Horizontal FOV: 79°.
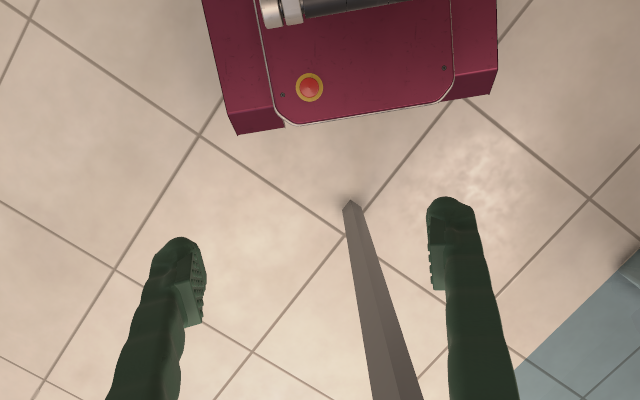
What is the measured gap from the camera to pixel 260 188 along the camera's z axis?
1.01 metres

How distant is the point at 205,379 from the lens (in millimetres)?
1173

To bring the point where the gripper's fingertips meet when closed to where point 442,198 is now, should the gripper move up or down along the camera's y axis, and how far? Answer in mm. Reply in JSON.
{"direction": "up", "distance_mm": 19}

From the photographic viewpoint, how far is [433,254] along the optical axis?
13.2 centimetres

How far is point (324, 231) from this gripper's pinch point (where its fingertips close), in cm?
86.9

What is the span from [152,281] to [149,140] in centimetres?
92.4

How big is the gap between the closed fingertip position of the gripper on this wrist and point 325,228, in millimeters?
866

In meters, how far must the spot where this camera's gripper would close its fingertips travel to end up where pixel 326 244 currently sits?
0.88

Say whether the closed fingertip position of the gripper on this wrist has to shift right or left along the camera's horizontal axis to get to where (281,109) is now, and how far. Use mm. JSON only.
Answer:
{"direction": "left", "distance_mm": 65}

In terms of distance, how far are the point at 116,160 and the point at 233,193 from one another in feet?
0.99

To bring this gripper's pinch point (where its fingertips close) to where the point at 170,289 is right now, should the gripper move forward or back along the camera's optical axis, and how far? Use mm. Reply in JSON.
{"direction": "back", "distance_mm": 40}

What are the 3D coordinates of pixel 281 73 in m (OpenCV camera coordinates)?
(-0.066, -0.217, 0.673)

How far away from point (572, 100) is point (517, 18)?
24.0 centimetres

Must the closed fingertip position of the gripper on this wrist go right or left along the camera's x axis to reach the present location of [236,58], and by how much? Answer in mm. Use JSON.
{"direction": "left", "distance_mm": 153}

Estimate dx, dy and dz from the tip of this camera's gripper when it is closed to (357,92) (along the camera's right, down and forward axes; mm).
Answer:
(68, -206, 510)

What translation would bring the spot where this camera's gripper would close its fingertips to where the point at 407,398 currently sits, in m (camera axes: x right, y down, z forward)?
(0.087, 0.172, 0.205)

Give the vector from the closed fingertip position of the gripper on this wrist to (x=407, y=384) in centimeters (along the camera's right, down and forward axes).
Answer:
(9.2, 16.9, 22.7)

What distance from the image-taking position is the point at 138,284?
108.5cm

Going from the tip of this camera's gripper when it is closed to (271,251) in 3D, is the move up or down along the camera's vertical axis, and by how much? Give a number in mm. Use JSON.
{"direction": "down", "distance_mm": 120}

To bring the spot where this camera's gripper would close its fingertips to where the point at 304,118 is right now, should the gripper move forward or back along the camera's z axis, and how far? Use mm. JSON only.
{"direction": "forward", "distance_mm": 523}
